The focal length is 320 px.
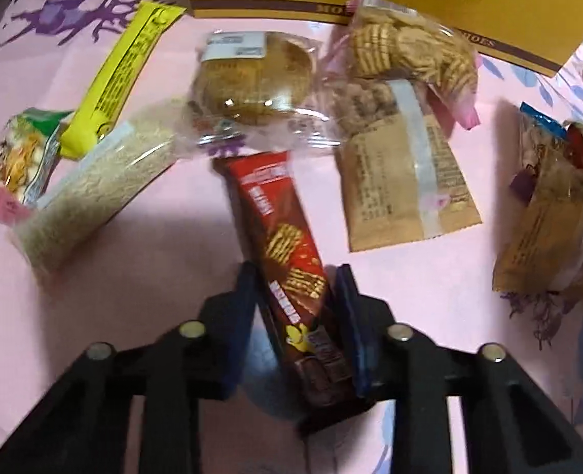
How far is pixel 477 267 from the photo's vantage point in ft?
0.452

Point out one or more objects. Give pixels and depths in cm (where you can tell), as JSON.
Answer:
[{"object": "pale rice-cracker stick", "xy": [100, 183], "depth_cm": 11.7}, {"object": "round cookie pack", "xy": [253, 80], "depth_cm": 13.2}, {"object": "biscuit bag", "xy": [408, 44], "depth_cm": 12.9}, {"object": "small green-topped packet", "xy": [20, 152]}, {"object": "yellow bar", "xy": [123, 64], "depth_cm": 14.2}, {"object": "brown packet", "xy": [403, 173], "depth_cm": 13.2}]

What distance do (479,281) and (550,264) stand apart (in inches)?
1.54

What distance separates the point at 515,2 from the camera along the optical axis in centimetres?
13.2

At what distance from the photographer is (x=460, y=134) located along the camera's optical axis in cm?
16.1

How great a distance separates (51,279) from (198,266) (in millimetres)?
80

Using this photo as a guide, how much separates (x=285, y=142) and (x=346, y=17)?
0.113 meters

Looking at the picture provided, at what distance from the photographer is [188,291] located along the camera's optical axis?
128 millimetres

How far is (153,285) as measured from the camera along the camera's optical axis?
0.419 ft

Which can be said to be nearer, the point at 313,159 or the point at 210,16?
the point at 313,159

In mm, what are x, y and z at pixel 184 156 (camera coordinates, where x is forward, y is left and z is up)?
(146, 53, 38)

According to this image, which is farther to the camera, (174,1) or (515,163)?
(174,1)

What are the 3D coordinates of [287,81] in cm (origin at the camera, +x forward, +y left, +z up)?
(13.9, 0.2, 7.5)

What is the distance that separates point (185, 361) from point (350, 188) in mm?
101

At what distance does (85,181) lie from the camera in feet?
0.378

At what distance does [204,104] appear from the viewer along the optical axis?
0.454 ft

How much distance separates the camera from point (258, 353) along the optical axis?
12.3cm
